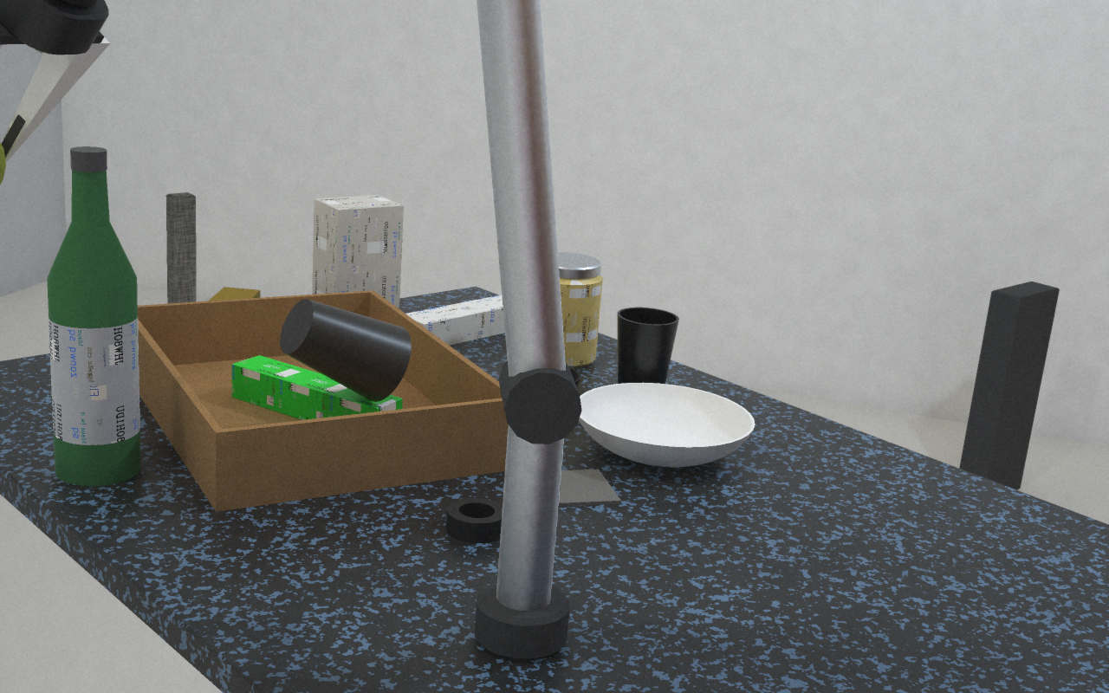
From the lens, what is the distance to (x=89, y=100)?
189.81 inches

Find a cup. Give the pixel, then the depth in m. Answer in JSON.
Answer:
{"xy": [347, 347], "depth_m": 1.284}

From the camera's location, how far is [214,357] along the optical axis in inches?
60.72

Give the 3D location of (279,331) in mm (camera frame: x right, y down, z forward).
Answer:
(-327, -18, 1571)

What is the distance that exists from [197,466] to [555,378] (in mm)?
463

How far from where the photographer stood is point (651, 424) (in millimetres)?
1443

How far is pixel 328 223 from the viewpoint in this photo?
1672mm

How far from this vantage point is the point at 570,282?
158.8 centimetres

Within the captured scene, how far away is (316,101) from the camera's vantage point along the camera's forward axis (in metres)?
4.562

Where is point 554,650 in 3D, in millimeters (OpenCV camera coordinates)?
(0, 225, 978)

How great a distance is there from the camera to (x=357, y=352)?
129.0 centimetres

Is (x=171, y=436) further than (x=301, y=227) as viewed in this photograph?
No

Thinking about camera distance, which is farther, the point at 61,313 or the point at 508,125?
the point at 61,313

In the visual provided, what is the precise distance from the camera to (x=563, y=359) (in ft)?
3.045

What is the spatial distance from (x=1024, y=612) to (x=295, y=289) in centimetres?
393.4

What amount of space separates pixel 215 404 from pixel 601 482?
16.98 inches

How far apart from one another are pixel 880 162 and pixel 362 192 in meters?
1.756

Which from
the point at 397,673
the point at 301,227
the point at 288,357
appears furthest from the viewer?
the point at 301,227
